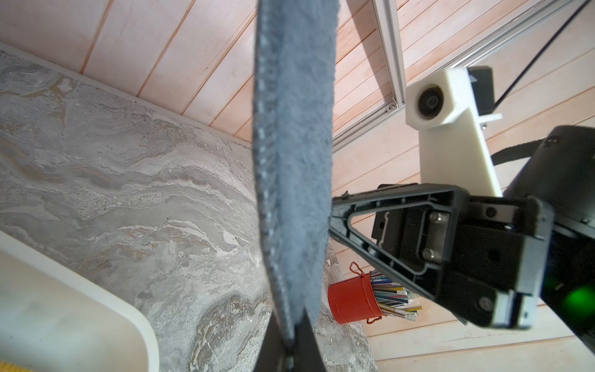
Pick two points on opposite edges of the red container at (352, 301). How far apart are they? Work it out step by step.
True size: about 10.9 cm
Opposite edges: (329, 303), (372, 289)
Apparent size = sqrt((372 - 329)^2 + (303 - 289)^2) = 45 px
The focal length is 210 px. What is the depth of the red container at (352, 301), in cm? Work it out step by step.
Distance from the camera = focal length * true size / apparent size = 210 * 10.9 / 45 = 50.9 cm
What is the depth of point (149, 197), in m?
0.272
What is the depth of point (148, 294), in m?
0.228
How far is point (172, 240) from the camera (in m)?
0.272
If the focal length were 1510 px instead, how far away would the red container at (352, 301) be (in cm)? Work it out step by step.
Distance from the camera = focal length * true size / apparent size = 1510 * 10.9 / 45 = 365.8 cm
